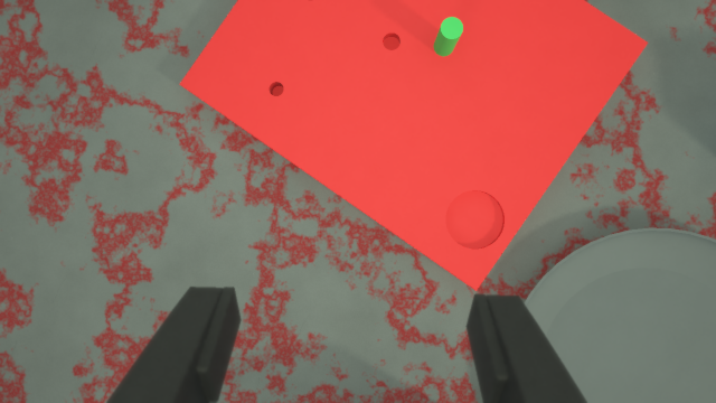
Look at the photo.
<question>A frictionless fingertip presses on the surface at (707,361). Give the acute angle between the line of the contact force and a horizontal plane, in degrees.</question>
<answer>90 degrees</answer>
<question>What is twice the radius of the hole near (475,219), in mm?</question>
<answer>33 mm</answer>
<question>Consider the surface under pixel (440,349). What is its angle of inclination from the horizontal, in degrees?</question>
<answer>0 degrees</answer>
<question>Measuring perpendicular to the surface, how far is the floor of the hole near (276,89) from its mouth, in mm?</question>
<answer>8 mm</answer>
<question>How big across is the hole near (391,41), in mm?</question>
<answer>10 mm</answer>
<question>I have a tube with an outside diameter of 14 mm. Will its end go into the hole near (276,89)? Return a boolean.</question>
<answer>false</answer>
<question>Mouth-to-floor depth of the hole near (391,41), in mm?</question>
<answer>6 mm</answer>
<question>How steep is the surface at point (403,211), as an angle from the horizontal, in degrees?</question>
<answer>0 degrees</answer>
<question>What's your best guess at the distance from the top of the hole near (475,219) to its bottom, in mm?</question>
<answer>3 mm</answer>
